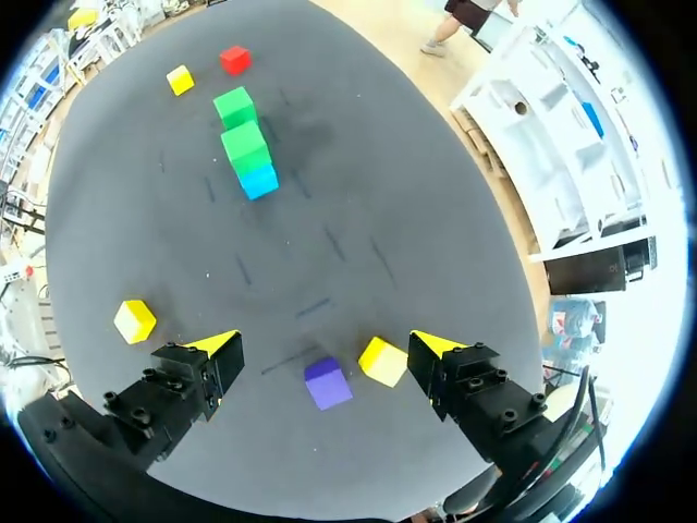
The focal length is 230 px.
Of the spot at pixel (367,263) and the purple cube at (328,384), the one sitting further away is the spot at pixel (367,263).
The spot at pixel (436,300) is at a depth of 210 mm.
The scene depth at the spot at pixel (322,295) is 199 mm.
From the lens, the spot at pixel (161,153) is about 198 mm away.
Comparing the spot at pixel (399,84) with the spot at pixel (330,266), the object at greater depth is the spot at pixel (399,84).
The scene depth at the spot at pixel (170,171) is 197 mm.
